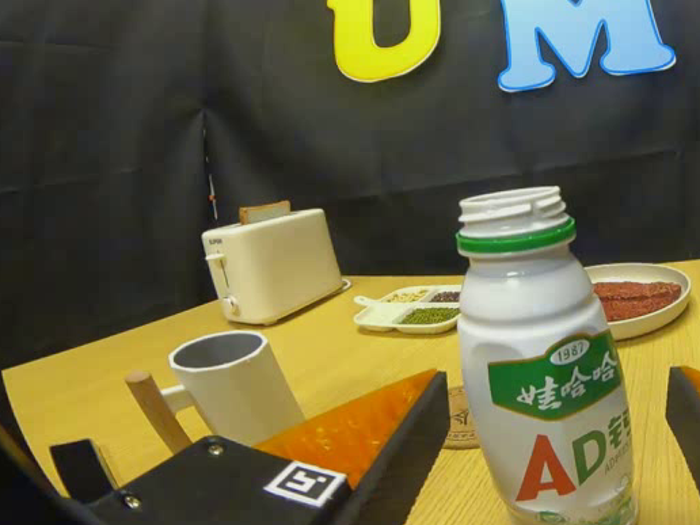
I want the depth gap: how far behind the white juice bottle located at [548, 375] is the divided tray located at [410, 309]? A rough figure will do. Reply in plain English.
With the white juice bottle located at [548, 375] set to zero depth, the divided tray located at [410, 309] sits at 485 mm.

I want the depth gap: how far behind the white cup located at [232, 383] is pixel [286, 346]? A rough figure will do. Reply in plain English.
With the white cup located at [232, 383] set to zero depth, pixel [286, 346] sits at 349 mm.

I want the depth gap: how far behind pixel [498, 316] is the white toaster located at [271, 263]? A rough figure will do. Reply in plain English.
With pixel [498, 316] set to zero depth, the white toaster located at [271, 263] sits at 628 mm.

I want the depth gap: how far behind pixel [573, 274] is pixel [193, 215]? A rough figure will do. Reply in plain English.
With pixel [573, 274] set to zero depth, pixel [193, 215] sits at 1226 mm.

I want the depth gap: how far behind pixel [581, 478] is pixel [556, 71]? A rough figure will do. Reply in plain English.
With pixel [581, 478] set to zero depth, pixel [556, 71] sits at 593 mm.

